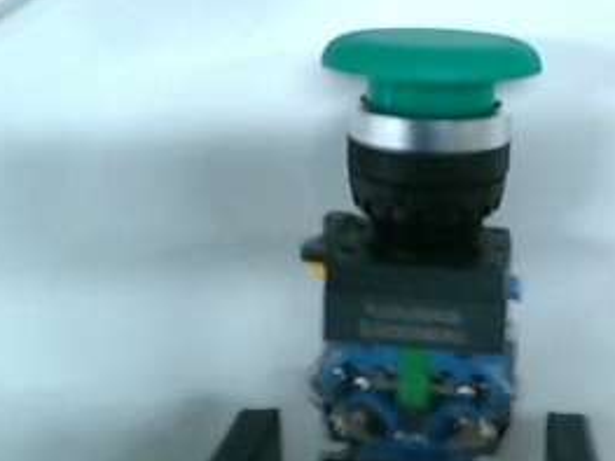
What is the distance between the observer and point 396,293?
0.590 feet

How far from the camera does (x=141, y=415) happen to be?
248mm

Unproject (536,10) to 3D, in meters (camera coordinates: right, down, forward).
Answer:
(0.052, -0.050, 0.197)

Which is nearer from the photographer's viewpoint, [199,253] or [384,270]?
[384,270]

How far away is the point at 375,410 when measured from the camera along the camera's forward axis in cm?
18.8

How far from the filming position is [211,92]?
0.734ft

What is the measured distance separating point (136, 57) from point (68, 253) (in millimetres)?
53

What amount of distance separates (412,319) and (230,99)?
7.6 cm

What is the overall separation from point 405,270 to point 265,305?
6.0 cm

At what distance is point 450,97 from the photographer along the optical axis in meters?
0.174

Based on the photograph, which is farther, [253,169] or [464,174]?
[253,169]

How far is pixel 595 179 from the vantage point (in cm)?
20.1

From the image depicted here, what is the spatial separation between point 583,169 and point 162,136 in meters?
0.102

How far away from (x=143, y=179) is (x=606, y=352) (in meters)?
0.120

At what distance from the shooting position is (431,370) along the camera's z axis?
0.597ft

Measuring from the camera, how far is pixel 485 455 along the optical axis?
193mm

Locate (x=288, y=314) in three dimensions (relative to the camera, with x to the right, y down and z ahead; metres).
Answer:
(-0.004, 0.020, 0.231)

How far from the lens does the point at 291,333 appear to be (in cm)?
23.1

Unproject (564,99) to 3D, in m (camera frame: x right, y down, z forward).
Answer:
(0.058, -0.030, 0.199)

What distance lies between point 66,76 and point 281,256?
69 millimetres
